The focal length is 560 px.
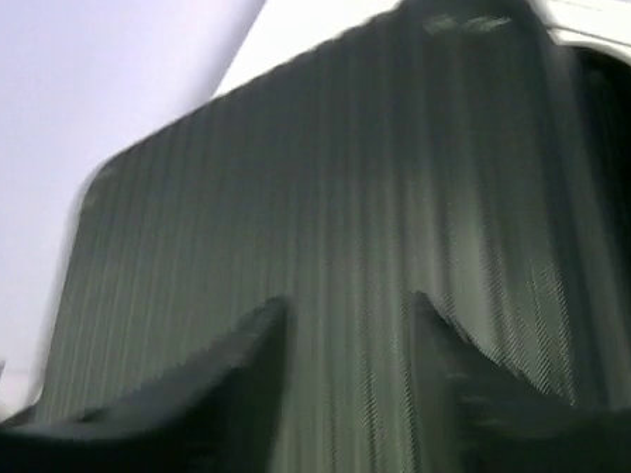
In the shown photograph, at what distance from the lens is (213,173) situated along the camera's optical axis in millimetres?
345

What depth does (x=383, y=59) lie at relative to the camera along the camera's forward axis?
283mm

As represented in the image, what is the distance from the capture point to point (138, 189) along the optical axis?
395 millimetres

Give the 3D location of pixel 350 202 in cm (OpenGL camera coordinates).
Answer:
(1.7, 1.7, -26.8)

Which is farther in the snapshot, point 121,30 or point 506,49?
point 121,30

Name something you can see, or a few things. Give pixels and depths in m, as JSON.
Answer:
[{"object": "ribbed lid", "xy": [340, 127], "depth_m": 0.288}]

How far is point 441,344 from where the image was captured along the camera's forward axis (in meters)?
0.10

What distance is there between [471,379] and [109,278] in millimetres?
339

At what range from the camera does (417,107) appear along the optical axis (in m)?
0.26

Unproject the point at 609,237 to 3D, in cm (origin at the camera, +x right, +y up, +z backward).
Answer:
(10.8, 0.0, -19.6)

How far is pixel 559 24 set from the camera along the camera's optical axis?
1.509 ft

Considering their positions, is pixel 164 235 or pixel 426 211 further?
pixel 164 235

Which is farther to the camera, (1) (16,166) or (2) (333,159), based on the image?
(1) (16,166)

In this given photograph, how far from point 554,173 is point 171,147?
10.37 inches

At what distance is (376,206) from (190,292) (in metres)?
0.13

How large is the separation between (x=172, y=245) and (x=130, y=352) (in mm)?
68

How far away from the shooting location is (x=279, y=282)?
28.2cm

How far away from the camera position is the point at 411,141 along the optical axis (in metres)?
0.26
